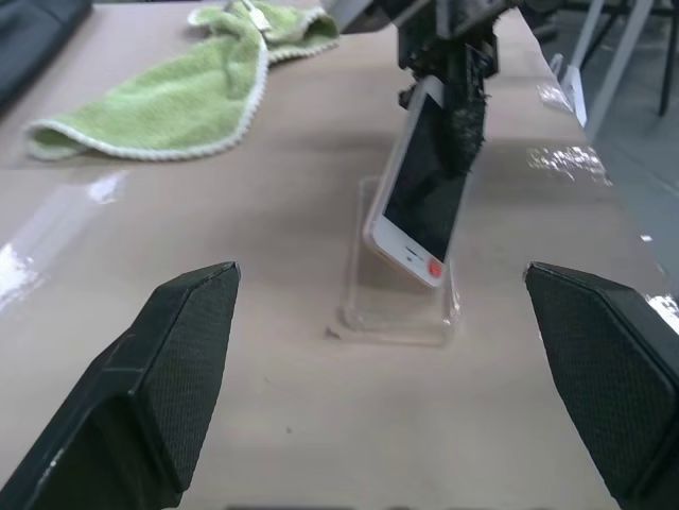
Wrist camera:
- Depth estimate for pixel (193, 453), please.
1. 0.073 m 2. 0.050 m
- 1
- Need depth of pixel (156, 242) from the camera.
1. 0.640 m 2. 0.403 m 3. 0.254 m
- 3
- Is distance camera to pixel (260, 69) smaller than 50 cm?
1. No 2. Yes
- 2
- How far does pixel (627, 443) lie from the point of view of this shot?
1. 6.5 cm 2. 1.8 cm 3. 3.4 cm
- 1
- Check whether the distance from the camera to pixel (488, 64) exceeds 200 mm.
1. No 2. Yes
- 2
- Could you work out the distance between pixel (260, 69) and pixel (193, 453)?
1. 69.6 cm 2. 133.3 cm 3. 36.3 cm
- 3
